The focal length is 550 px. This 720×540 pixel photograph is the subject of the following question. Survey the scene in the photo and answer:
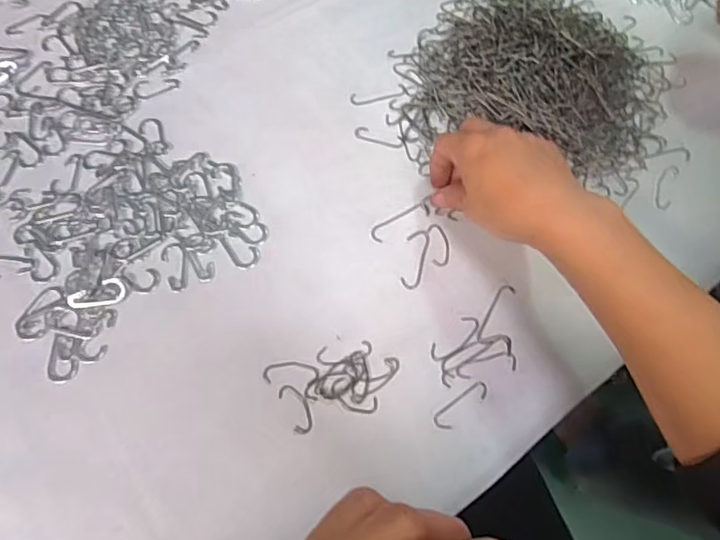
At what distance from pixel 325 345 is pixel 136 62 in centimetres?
28.3

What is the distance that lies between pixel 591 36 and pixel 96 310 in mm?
431

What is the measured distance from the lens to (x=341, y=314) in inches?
15.04

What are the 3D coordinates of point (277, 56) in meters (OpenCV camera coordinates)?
(-0.069, -0.180, 0.449)

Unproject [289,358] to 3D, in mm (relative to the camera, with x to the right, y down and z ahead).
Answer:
(-47, 58, 373)

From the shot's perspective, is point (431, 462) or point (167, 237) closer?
point (431, 462)

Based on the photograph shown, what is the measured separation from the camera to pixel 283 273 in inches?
15.42

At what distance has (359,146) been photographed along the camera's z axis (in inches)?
16.71

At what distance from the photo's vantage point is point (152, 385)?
0.367 metres

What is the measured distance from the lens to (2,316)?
37.8 centimetres

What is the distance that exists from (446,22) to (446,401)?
0.317 meters

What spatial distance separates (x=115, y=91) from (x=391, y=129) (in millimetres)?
224

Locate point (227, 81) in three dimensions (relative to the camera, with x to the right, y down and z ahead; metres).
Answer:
(-0.109, -0.155, 0.443)

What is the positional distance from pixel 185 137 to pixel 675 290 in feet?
1.154

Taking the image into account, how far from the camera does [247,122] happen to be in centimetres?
43.0

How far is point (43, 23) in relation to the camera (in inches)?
18.08

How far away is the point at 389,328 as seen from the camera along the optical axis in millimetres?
379

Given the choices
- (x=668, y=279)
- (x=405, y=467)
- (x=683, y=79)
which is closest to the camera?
(x=668, y=279)

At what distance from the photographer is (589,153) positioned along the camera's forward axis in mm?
416

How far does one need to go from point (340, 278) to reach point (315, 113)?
5.51 inches

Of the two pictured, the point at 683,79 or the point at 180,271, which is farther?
the point at 683,79

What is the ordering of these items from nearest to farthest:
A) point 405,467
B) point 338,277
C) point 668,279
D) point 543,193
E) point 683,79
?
point 668,279 → point 543,193 → point 405,467 → point 338,277 → point 683,79

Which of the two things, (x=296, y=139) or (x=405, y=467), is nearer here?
(x=405, y=467)
